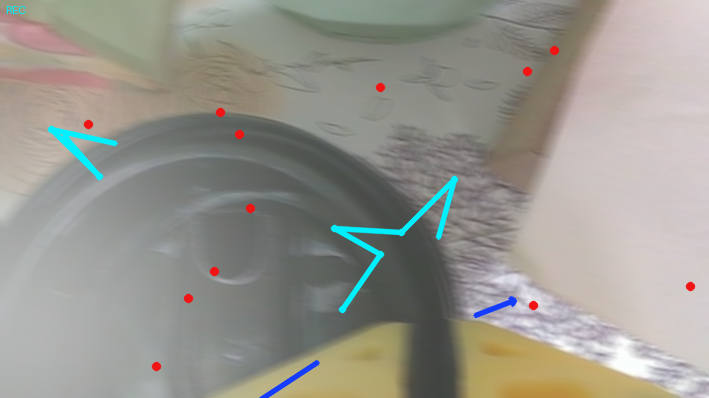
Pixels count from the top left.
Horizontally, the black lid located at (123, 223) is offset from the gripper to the left.
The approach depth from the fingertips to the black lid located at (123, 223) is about 3 centimetres.
